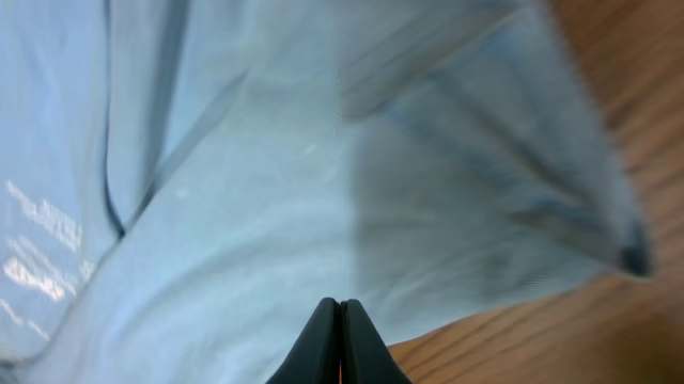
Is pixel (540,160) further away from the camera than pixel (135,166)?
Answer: no
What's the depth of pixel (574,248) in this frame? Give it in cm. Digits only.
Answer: 13.9
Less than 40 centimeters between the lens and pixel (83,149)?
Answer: yes
